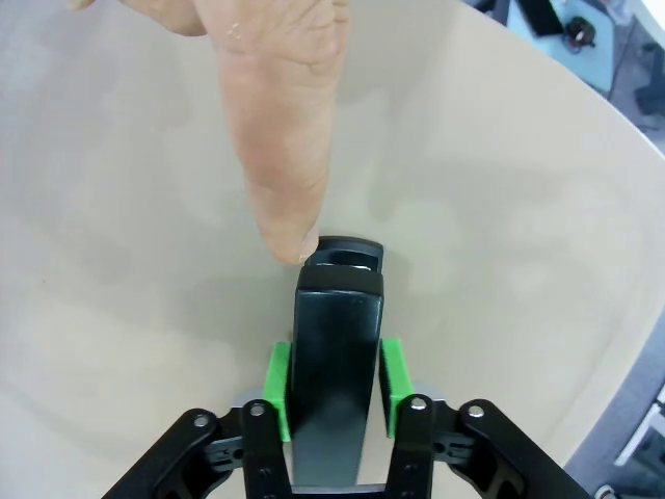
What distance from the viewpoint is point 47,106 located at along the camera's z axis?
15.3cm

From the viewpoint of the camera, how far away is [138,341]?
6.81 inches

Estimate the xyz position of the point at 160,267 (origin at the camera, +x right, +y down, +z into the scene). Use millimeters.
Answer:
(-81, 5, 165)

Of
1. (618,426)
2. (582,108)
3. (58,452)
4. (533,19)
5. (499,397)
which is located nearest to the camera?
(582,108)

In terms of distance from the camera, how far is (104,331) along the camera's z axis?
173mm

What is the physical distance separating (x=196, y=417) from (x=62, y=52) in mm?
199

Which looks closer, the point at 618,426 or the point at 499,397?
the point at 499,397

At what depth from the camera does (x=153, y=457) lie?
8.4 centimetres

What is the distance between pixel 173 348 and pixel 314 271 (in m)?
0.099

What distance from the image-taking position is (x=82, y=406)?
0.184 metres

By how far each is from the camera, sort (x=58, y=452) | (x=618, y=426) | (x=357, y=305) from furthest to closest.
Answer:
(x=618, y=426) → (x=58, y=452) → (x=357, y=305)

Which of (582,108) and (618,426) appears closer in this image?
(582,108)

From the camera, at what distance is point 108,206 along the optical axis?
6.35 inches

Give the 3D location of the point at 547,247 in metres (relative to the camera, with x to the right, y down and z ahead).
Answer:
(0.099, -0.004, 0.156)

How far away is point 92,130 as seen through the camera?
15.5 centimetres

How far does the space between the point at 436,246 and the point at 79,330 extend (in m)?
0.192

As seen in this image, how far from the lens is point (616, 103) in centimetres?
93.4

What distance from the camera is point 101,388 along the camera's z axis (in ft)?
0.591

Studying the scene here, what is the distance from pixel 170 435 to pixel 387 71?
0.157 meters

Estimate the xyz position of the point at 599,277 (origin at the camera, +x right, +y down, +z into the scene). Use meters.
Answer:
(0.134, 0.011, 0.157)

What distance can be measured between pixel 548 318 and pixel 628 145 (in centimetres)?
10.0

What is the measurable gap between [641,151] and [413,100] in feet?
0.421

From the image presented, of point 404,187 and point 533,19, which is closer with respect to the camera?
point 404,187
